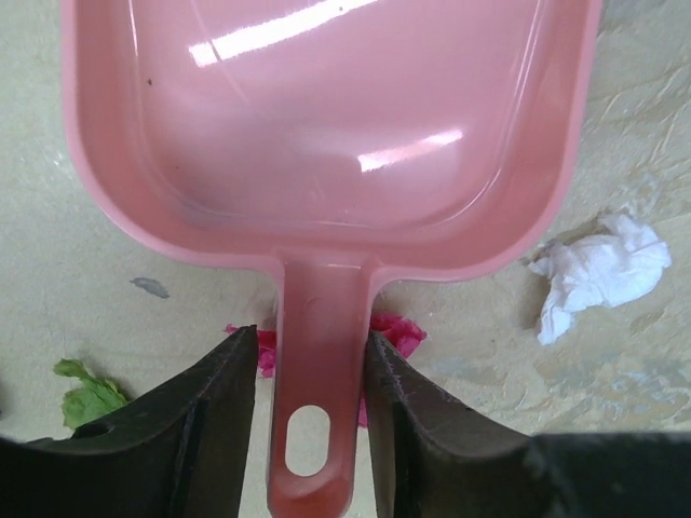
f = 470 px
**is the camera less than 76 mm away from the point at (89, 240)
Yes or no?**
No.

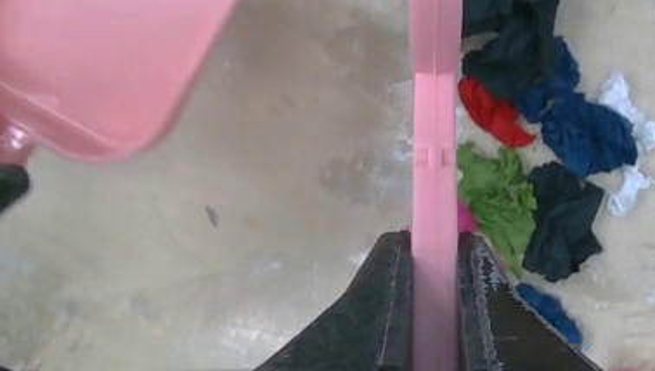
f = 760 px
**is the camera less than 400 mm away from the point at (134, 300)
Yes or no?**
No.

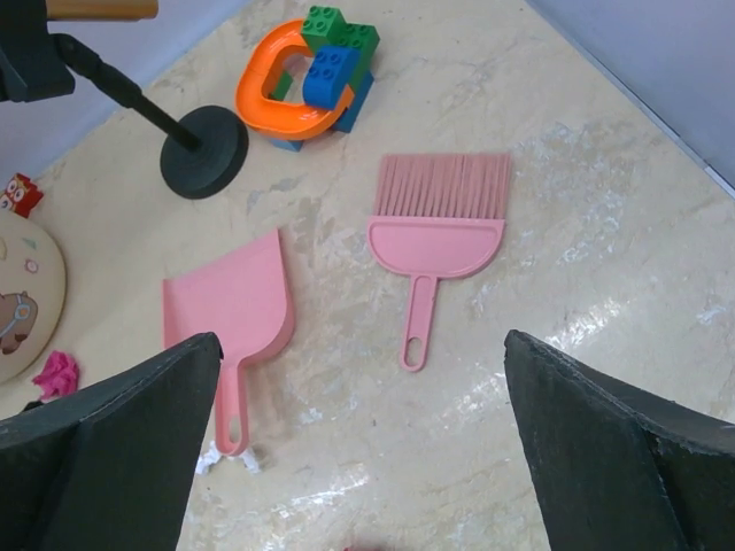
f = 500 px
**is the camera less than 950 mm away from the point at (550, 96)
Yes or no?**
Yes.

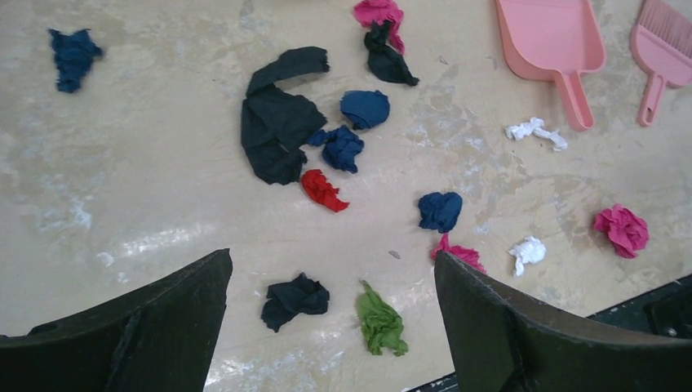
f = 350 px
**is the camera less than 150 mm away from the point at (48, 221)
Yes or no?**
No.

